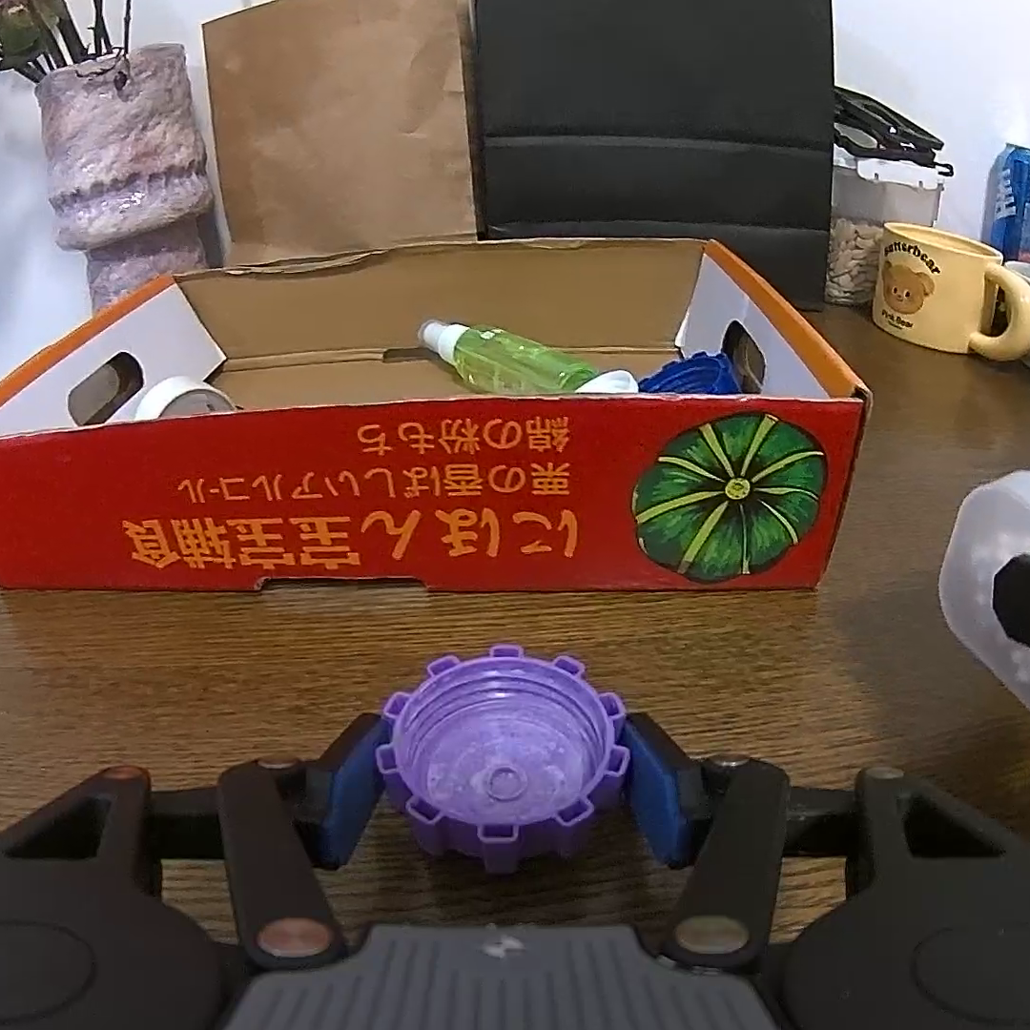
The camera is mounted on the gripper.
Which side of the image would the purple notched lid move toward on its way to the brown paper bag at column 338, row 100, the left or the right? Left.
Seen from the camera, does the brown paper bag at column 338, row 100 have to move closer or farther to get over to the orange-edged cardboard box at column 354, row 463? Closer.
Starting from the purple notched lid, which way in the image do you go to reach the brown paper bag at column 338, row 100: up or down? Up.
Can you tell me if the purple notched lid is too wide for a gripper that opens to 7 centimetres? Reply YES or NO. NO.
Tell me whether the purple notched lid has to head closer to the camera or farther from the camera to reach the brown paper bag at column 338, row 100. Farther.
